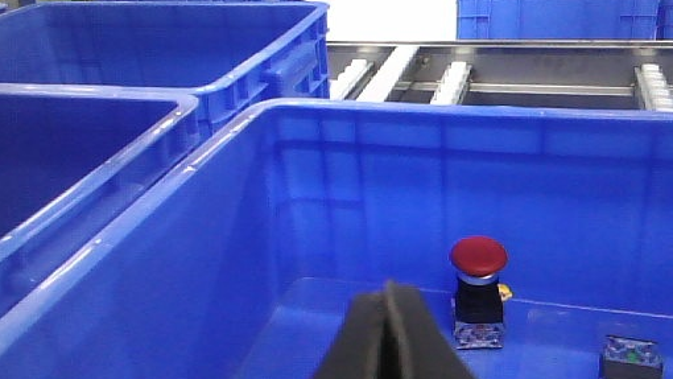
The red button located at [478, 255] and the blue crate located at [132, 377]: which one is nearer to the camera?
the blue crate
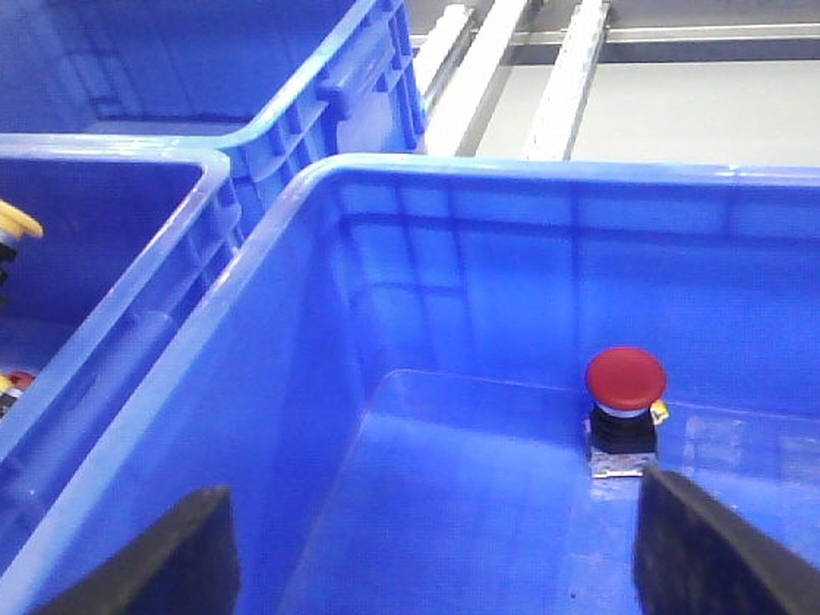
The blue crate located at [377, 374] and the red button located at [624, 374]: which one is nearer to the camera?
the red button
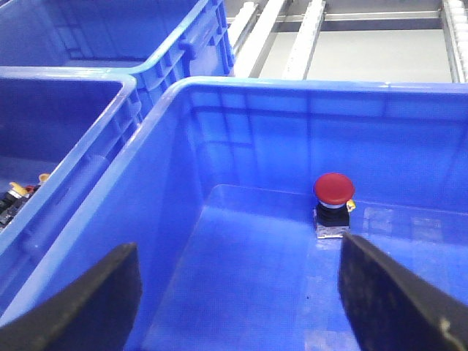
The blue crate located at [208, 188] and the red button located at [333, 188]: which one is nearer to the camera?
the red button
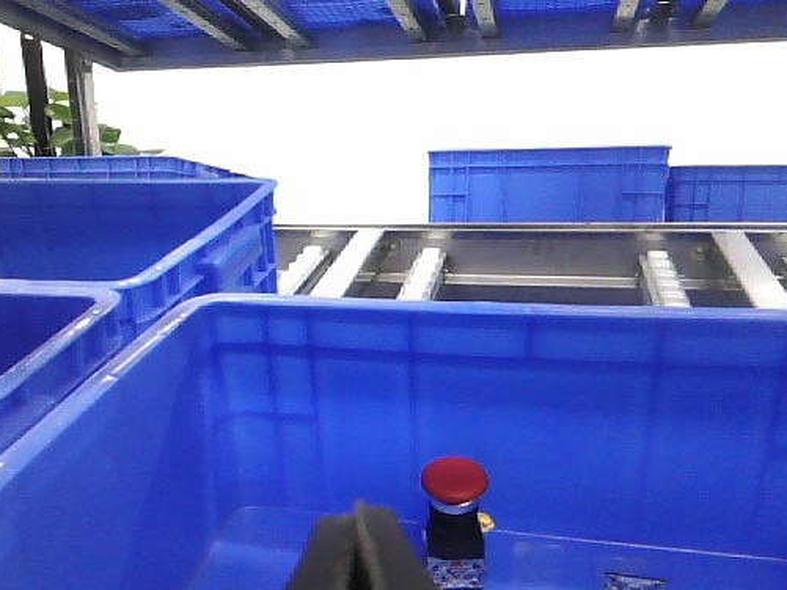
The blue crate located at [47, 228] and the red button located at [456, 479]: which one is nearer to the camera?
the red button
